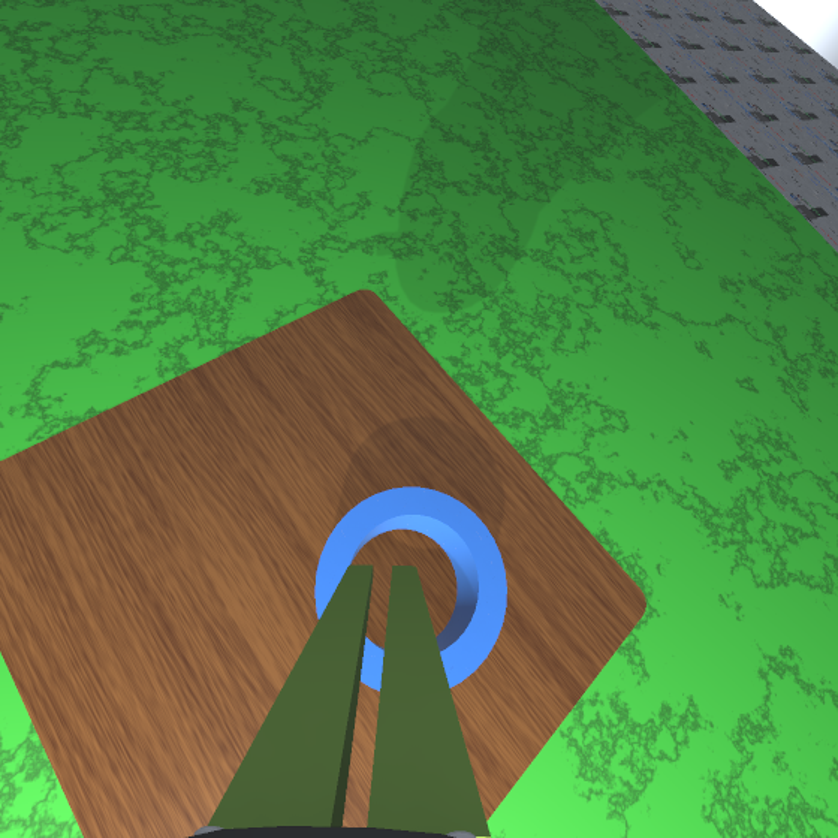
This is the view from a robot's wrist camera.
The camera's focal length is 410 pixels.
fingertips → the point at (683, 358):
42 cm
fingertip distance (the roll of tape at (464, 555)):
14 cm
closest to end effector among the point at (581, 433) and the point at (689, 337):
The point at (581, 433)
